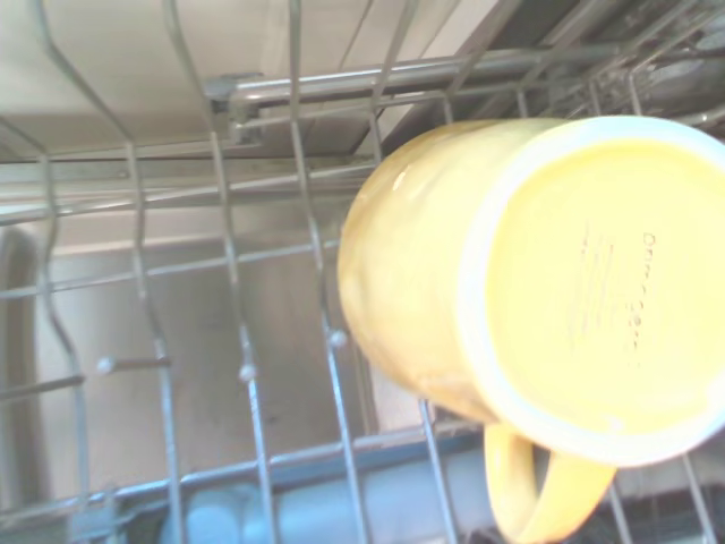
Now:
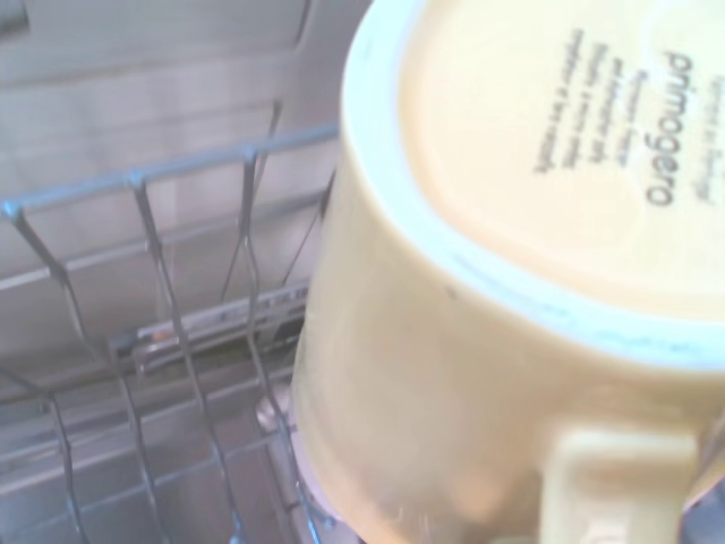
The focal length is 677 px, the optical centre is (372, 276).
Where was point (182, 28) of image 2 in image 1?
out of view
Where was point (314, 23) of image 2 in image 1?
out of view
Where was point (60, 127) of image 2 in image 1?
out of view
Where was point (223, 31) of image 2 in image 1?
out of view
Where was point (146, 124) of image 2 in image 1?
out of view
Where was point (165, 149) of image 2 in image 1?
out of view
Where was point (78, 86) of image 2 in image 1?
out of view
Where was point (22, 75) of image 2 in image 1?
out of view
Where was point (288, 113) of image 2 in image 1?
out of view
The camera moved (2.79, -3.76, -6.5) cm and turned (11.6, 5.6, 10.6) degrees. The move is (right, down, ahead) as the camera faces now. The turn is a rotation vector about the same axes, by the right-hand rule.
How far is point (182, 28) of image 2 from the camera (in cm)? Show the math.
Same point in image 1: out of view, so can't triangulate
Depth ≈ 26.7 cm
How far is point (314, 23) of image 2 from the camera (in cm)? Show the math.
Same point in image 1: out of view, so can't triangulate
Depth ≈ 29.0 cm
